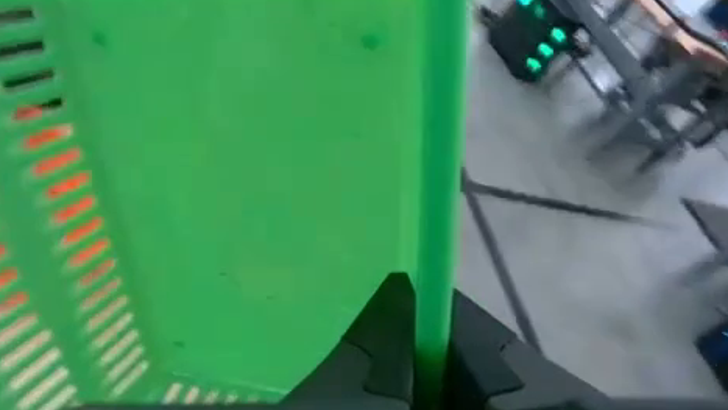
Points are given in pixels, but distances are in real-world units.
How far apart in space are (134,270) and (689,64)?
2.898 metres

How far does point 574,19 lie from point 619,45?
1.068 ft

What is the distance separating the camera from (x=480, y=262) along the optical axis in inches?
68.88

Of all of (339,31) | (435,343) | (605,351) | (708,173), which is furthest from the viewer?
(708,173)

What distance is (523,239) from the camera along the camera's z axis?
1.956m

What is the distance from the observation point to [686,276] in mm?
2319

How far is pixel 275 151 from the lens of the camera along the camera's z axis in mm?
184

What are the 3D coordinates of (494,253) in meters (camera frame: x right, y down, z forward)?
(0.476, 0.177, 1.820)

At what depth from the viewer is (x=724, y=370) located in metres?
2.014

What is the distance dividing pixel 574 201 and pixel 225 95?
2390mm

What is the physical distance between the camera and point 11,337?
6.74 inches

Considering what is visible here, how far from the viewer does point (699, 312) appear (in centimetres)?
217.2

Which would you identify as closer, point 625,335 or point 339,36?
point 339,36

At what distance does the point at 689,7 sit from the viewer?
2.571m

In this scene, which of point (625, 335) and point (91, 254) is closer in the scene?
point (91, 254)

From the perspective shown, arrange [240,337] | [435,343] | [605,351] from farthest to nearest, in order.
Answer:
1. [605,351]
2. [240,337]
3. [435,343]

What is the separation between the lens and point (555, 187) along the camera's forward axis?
234.2cm

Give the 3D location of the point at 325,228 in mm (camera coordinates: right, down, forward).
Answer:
(-15, 9, 192)

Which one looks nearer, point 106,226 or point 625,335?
point 106,226

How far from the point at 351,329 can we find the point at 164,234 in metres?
0.153

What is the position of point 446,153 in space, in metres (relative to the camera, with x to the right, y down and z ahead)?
(0.012, -0.007, 0.070)

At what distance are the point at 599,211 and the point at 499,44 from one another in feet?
4.451

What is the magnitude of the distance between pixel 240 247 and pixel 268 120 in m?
0.055
